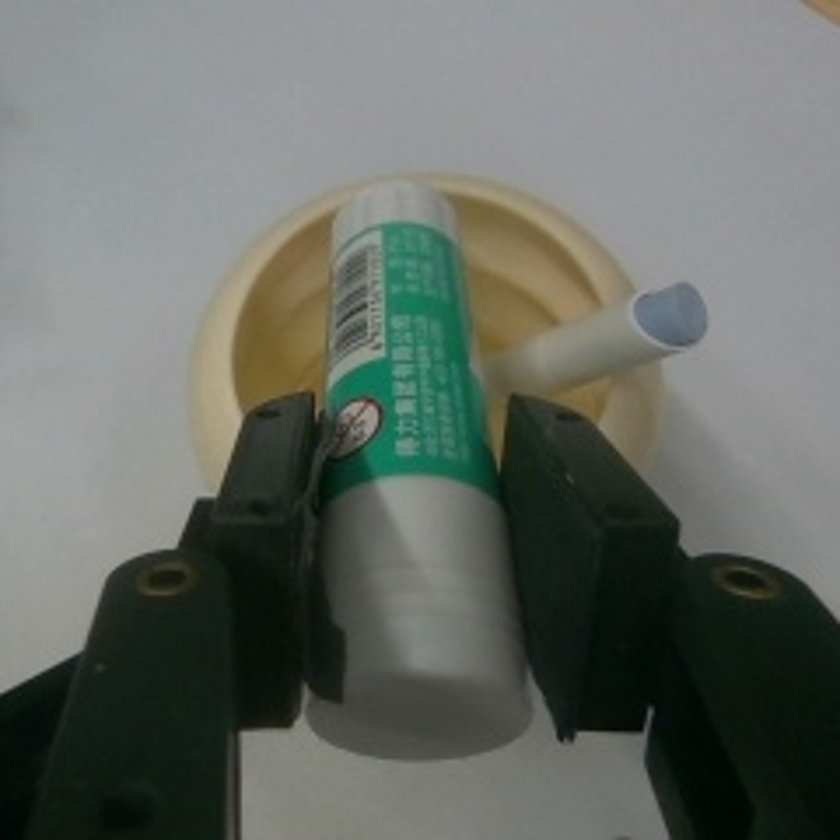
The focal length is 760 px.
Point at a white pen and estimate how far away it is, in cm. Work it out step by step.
Location: (614, 341)
Edges: (587, 317), (607, 377)
Size in the image = sqrt((607 - 587)^2 + (377 - 317)^2) = 63 px
Physical size ≈ 1.2 cm
Depth = focal length * physical size / size in the image = 760 * 1.2 / 63 = 14.5 cm
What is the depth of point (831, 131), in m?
0.283
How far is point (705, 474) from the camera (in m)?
0.239
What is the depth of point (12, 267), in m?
0.296
